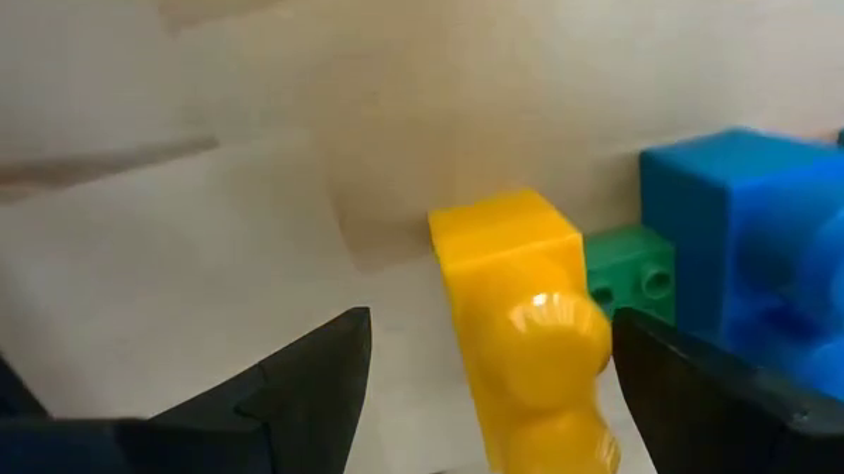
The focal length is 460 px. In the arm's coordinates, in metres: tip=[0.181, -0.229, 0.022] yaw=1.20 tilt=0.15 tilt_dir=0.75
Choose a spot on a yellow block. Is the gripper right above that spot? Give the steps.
Yellow block: pixel (518, 344)
Spot straight below the gripper: (497, 330)
Error right in the image ≈ 0.000 m
Error up in the image ≈ 0.009 m, after correcting for the viewing angle (in raw pixels, the point is below the landing spot)
Image right, in the arm's axes = (cos(yaw), sin(yaw)) = (cos(1.20), sin(1.20)) = (0.362, 0.932)
Image up, in the arm's axes = (-sin(yaw), cos(yaw)) = (-0.932, 0.362)
Move = error right × image right + error up × image up = 0.000 × (0.362, 0.932) + 0.009 × (-0.932, 0.362) = (-0.008, 0.003) m
Goal = tip + move = (0.181, -0.229) + (-0.008, 0.003) = (0.173, -0.226) m
Distance to move = √((-0.008)² + 0.003²) = 0.009 m
Lined up (within 0.02 m)? 0.009 < 0.02, so yes
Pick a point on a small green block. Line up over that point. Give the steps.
Small green block: pixel (630, 272)
Spot straight below the gripper: (497, 330)
Error right in the image ≈ 0.039 m
Error up in the image ≈ 0.007 m
Image right, in the arm's axes = (cos(yaw), sin(yaw)) = (cos(1.20), sin(1.20)) = (0.362, 0.932)
Image up, in the arm's axes = (-sin(yaw), cos(yaw)) = (-0.932, 0.362)
Move = error right × image right + error up × image up = 0.039 × (0.362, 0.932) + 0.007 × (-0.932, 0.362) = (0.008, 0.039) m
Goal = tip + move = (0.181, -0.229) + (0.008, 0.039) = (0.189, -0.190) m
Distance to move = √(0.008² + 0.039²) = 0.040 m
Lined up already (within 0.02 m)? 0.040 ≥ 0.02, so no
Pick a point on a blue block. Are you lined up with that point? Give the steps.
Blue block: pixel (747, 234)
Spot straight below the gripper: (497, 330)
Error right in the image ≈ 0.056 m
Error up in the image ≈ 0.024 m
Image right, in the arm's axes = (cos(yaw), sin(yaw)) = (cos(1.20), sin(1.20)) = (0.362, 0.932)
Image up, in the arm's axes = (-sin(yaw), cos(yaw)) = (-0.932, 0.362)
Move = error right × image right + error up × image up = 0.056 × (0.362, 0.932) + 0.024 × (-0.932, 0.362) = (-0.002, 0.061) m
Goal = tip + move = (0.181, -0.229) + (-0.002, 0.061) = (0.179, -0.168) m
Distance to move = √((-0.002)² + 0.061²) = 0.061 m
Lined up (within 0.02 m)? 0.061 ≥ 0.02, so no
